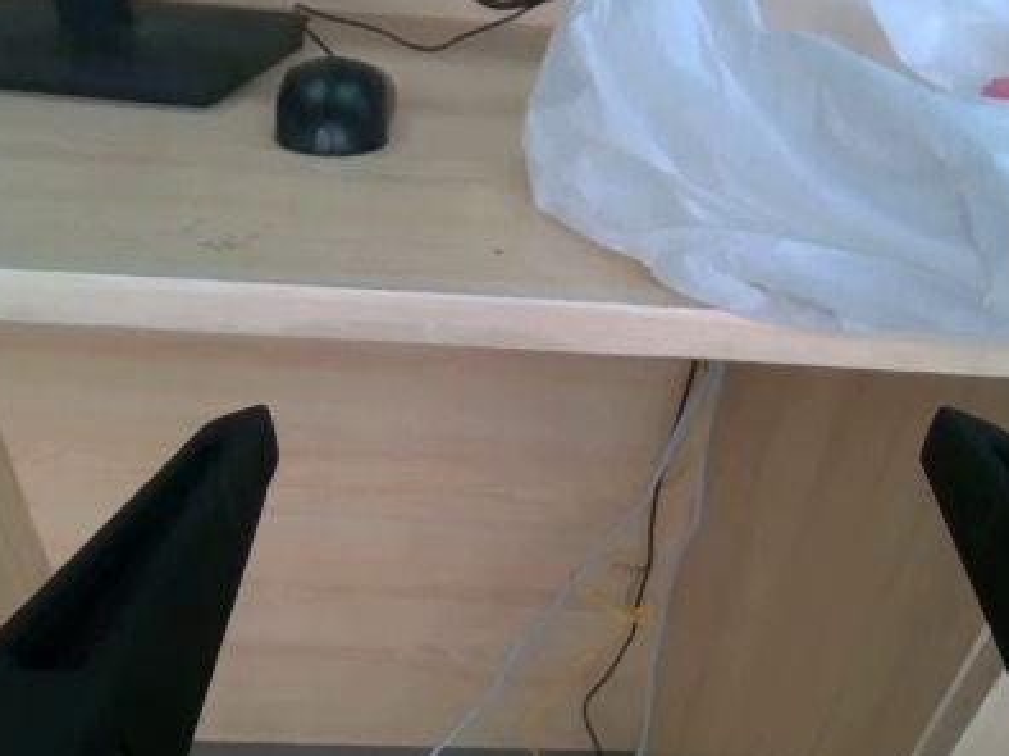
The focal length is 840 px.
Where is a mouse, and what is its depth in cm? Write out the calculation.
Location: (336, 96)
Endpoints: (277, 106), (393, 106)
Span in the image = 393 - 277 = 116 px
Real span ≈ 5.1 cm
Distance = focal length · real span / span in the image = 840 · 5.1 / 116 = 36.9 cm
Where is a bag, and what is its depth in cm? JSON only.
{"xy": [974, 165], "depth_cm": 19.4}
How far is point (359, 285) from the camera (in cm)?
26.7
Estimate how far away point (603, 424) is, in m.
0.846
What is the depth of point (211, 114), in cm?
40.5
